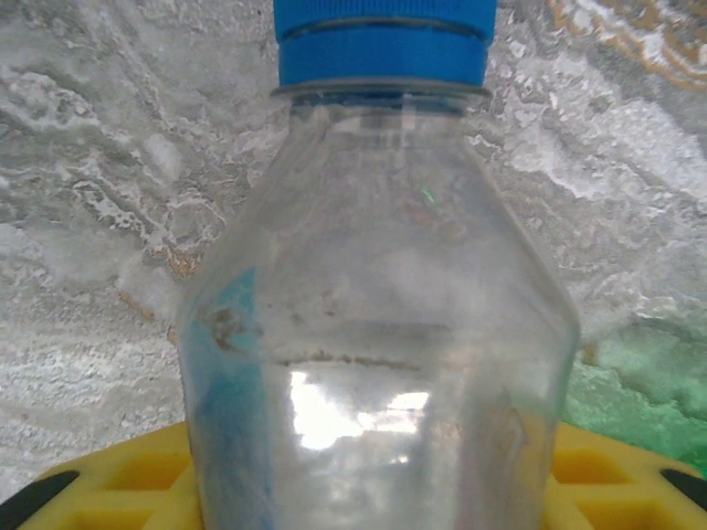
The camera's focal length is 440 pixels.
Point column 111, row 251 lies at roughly 10.4 centimetres from the camera.
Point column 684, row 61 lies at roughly 9.8 centimetres from the camera.
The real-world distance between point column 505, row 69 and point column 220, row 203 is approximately 7.2 centimetres.
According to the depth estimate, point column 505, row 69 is 9.7 centimetres from the camera.
